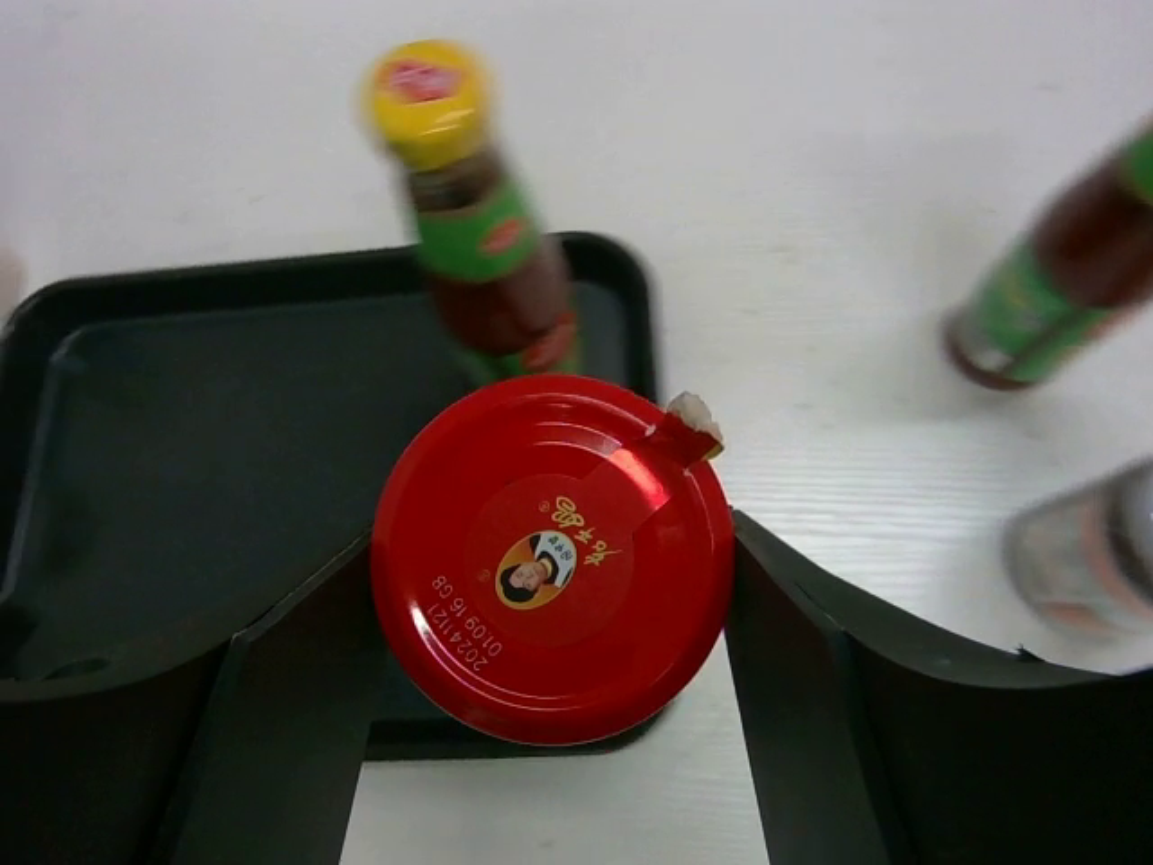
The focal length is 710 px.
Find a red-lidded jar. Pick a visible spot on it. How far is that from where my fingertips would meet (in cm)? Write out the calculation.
Where the fingertips would meet: at (555, 530), depth: about 14.9 cm
Red-lidded jar: at (553, 530), depth: about 12.1 cm
Forward = object depth - fingertip depth = 12.1 - 14.9 = -2.8 cm
Right of the fingertips: about 0.1 cm
Down from the fingertips: about -0.4 cm
Distance = sqrt(forward^2 + right^2 + down^2) = sqrt((-2.8)^2 + 0.1^2 + (-0.4)^2) = 2.8 cm
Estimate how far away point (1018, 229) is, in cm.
35.9
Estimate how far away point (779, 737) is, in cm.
9.2
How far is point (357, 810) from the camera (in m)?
0.11
